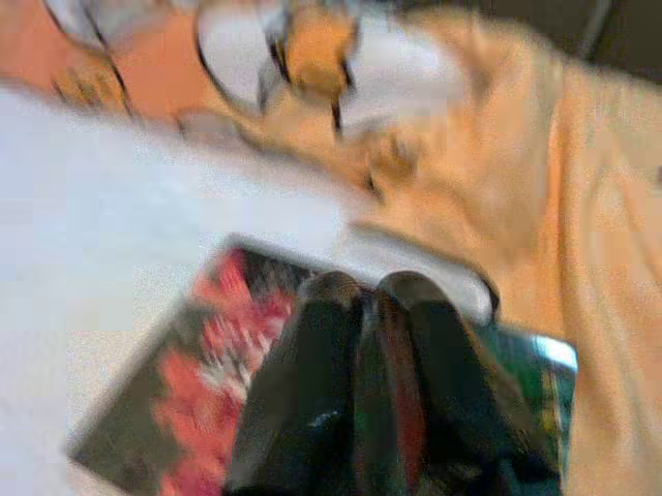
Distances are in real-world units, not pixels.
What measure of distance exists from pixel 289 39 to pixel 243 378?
0.899 feet

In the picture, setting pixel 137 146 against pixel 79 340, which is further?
pixel 137 146

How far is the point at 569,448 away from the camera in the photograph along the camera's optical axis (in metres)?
0.182

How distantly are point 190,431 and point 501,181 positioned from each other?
0.696ft

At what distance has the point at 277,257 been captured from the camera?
0.266 m

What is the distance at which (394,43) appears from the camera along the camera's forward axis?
0.324 m

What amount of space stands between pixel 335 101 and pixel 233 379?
22.6 centimetres

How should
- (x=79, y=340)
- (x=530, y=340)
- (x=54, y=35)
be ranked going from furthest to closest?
(x=54, y=35) > (x=79, y=340) > (x=530, y=340)

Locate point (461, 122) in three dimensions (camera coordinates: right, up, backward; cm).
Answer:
(8.1, 7.9, -26.5)

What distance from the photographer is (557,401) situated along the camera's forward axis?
188 mm

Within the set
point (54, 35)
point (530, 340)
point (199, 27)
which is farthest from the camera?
point (54, 35)

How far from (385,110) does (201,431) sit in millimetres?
251

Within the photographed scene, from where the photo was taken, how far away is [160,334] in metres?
0.230

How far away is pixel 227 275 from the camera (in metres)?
0.256

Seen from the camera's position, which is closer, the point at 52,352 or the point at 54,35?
the point at 52,352

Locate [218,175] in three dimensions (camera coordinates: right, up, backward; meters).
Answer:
(-0.104, 0.064, -0.374)

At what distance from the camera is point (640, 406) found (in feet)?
0.633

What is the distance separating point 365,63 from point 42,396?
0.995ft

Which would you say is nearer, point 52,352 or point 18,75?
point 52,352

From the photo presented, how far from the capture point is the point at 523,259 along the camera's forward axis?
243 millimetres

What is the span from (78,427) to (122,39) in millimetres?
374

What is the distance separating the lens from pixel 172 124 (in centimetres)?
39.8

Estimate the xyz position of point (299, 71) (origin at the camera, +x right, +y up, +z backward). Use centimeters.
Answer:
(-2.9, 14.2, -33.7)
